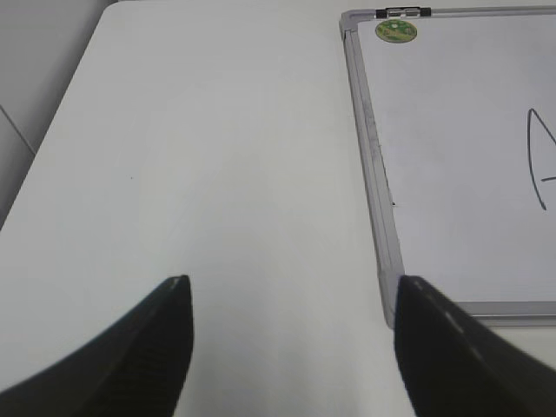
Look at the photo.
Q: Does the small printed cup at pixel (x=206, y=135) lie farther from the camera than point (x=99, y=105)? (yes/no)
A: can't see any small printed cup
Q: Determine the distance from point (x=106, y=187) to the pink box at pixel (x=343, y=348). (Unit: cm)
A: no pink box in view
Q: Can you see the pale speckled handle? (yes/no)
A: no
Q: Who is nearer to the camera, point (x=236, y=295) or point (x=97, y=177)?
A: point (x=236, y=295)
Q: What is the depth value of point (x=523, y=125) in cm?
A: 47.6 cm
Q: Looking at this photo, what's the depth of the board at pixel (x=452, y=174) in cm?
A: 43.8 cm
